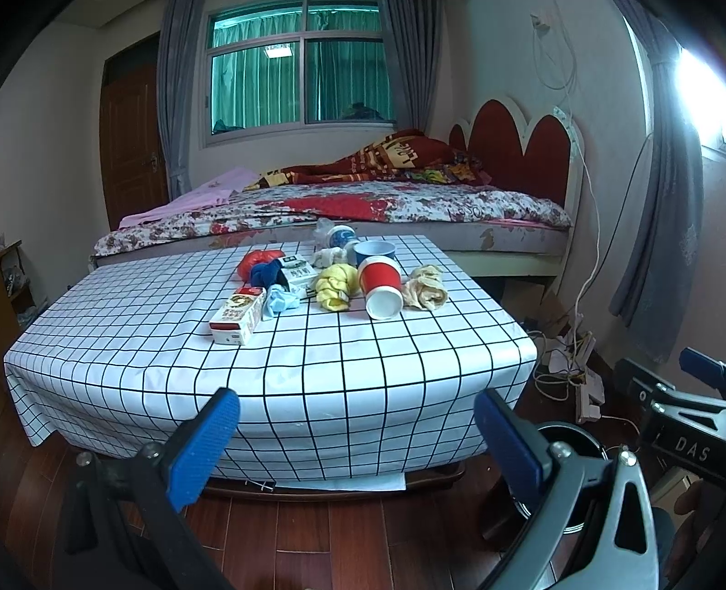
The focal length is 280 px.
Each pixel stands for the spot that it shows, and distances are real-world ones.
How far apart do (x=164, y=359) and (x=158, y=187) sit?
7.640 ft

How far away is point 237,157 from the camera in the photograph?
1.909 metres

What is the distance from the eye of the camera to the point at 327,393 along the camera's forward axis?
29.2 centimetres

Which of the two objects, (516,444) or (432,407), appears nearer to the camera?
(516,444)

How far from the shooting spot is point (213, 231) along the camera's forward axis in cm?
75.7

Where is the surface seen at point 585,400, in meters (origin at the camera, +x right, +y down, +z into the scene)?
(0.724, 0.326, 0.644)

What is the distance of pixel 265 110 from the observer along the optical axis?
1839 mm

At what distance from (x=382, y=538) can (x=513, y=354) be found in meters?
0.473

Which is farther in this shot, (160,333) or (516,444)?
(160,333)

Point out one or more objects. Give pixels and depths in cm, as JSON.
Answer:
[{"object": "counter", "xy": [132, 318], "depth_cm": 39.8}]

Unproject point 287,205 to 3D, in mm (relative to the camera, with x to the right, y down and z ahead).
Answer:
(-232, -282, 821)

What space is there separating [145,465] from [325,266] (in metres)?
0.521

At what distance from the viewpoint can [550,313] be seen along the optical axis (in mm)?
946

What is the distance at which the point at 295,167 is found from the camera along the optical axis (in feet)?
5.542

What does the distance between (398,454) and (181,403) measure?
321 mm

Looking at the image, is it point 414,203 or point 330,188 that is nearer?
point 414,203

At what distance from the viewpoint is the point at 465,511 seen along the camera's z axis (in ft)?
1.525

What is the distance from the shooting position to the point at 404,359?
1.038ft
